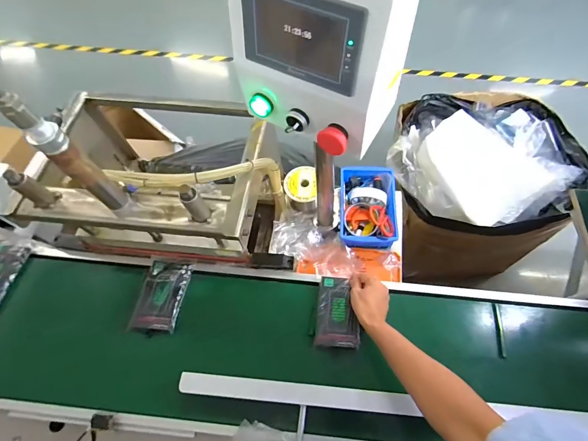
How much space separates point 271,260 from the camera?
27.99 inches

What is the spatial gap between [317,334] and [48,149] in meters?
0.485

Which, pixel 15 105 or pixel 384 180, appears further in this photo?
pixel 384 180

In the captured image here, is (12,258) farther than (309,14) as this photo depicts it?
Yes

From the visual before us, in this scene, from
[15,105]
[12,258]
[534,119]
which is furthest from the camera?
[534,119]

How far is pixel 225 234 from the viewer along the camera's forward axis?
0.539 meters

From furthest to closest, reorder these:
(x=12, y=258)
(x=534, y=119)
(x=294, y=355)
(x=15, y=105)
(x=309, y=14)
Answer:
(x=534, y=119) → (x=12, y=258) → (x=294, y=355) → (x=15, y=105) → (x=309, y=14)

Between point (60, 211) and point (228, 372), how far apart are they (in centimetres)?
38.5

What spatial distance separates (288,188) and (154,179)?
0.323 metres

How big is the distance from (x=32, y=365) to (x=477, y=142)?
52.31 inches

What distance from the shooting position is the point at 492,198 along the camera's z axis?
3.265ft

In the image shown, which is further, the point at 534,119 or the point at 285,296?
the point at 534,119

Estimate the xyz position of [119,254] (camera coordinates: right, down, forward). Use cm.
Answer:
(-36.5, 7.3, 75.4)

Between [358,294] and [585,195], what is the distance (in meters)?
0.720

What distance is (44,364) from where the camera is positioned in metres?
0.833

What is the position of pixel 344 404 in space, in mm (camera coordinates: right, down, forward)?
(85, 302, 546)

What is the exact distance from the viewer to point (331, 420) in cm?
57.1

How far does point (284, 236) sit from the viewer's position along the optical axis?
80.0 cm

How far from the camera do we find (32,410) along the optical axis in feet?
2.128

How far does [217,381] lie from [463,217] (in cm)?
78.7

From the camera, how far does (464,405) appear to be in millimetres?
417

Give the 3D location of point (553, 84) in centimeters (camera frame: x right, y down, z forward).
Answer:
(156.1, -81.6, 187.4)

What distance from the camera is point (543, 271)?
132.6 centimetres
